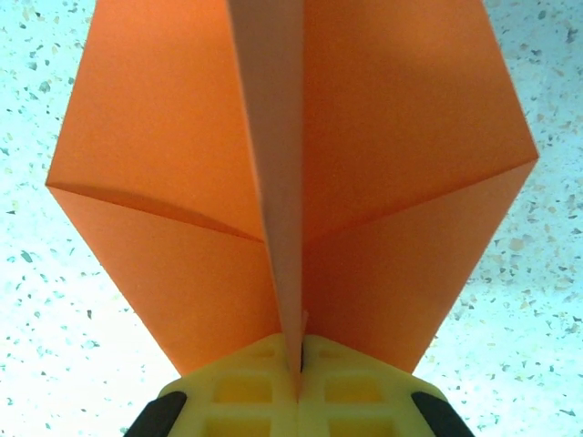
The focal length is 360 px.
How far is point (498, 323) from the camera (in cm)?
11.6
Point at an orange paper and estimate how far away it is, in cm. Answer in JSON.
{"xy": [349, 200], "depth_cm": 7.2}
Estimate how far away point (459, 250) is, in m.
0.079
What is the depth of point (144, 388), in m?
0.131
